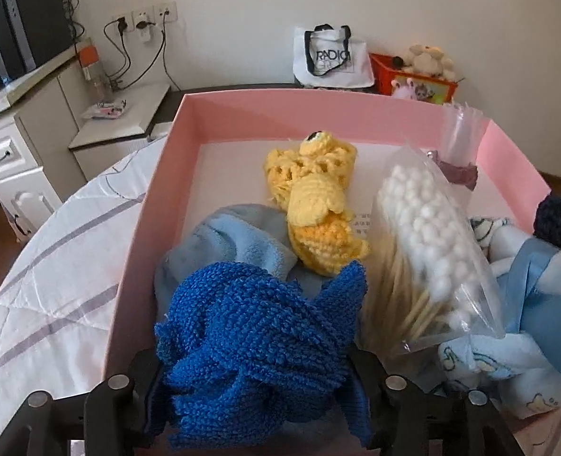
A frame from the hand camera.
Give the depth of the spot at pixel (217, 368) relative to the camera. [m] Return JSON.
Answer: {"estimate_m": 0.07}
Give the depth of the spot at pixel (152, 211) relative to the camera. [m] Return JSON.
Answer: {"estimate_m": 0.14}
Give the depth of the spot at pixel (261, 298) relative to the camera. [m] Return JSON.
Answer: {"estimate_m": 0.07}
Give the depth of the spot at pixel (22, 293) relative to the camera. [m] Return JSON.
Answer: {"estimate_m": 0.15}
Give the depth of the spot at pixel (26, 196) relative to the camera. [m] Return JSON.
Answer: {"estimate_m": 0.69}
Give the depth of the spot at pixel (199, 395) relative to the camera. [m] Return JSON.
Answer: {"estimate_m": 0.07}
